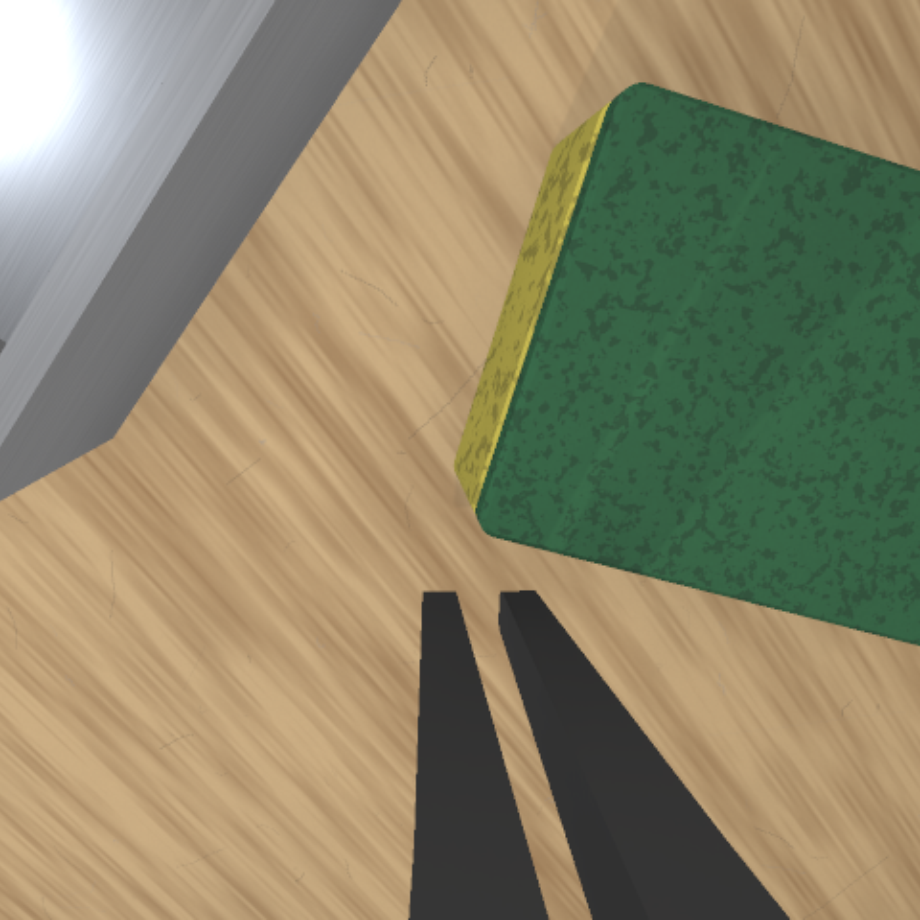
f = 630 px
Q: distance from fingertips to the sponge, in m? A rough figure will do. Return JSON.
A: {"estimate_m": 0.07}
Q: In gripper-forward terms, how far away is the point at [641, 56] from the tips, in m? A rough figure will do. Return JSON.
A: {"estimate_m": 0.02}
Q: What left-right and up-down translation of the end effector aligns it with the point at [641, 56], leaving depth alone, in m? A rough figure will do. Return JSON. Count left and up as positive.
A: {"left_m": -0.03, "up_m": 0.11}
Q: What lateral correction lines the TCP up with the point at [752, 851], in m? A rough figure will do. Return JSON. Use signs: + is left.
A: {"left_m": -0.08}
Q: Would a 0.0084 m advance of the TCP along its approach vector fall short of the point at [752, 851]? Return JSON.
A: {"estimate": true}
